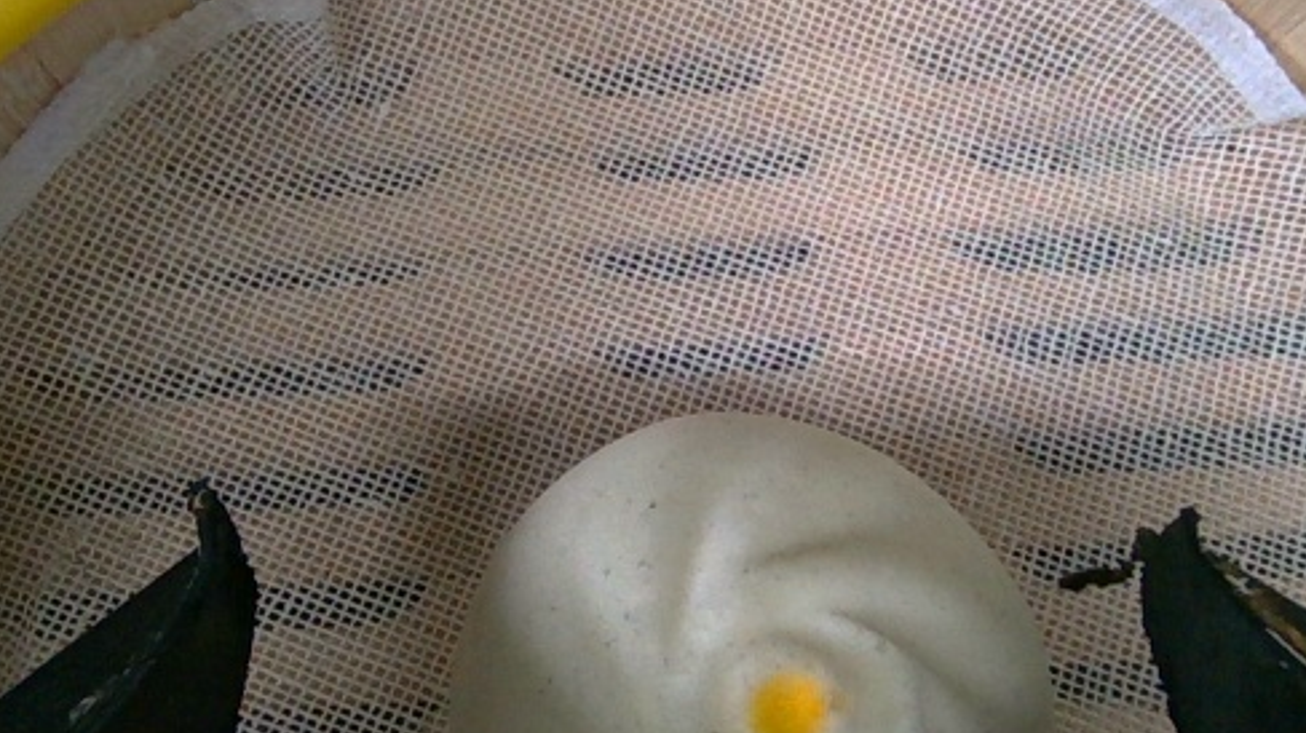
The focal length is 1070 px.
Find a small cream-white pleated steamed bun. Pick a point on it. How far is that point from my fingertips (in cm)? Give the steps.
Where the fingertips would meet: at (685, 572), depth ≈ 10.2 cm
Small cream-white pleated steamed bun: at (750, 691), depth ≈ 8.4 cm
Forward = object depth - fingertip depth = 8.4 - 10.2 = -1.8 cm
Right of the fingertips ≈ 0.4 cm
Down from the fingertips ≈ 0.6 cm
Distance = sqrt(forward^2 + right^2 + down^2) = sqrt((-1.8)^2 + 0.4^2 + 0.6^2) = 1.9 cm
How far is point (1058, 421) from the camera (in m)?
0.129
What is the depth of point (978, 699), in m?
0.090
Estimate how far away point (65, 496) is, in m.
0.117
